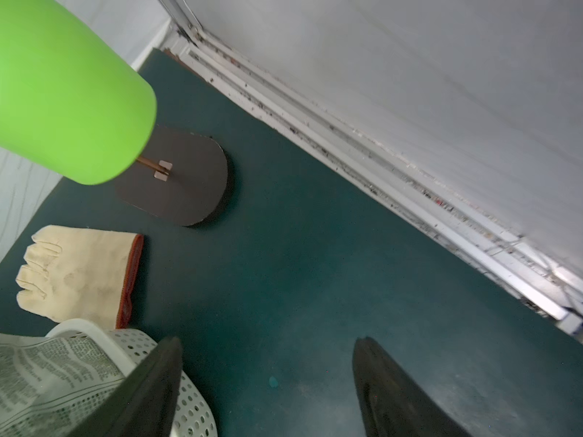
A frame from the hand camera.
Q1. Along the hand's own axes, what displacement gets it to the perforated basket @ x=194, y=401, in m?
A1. 0.071 left, then 0.189 down, then 0.084 forward

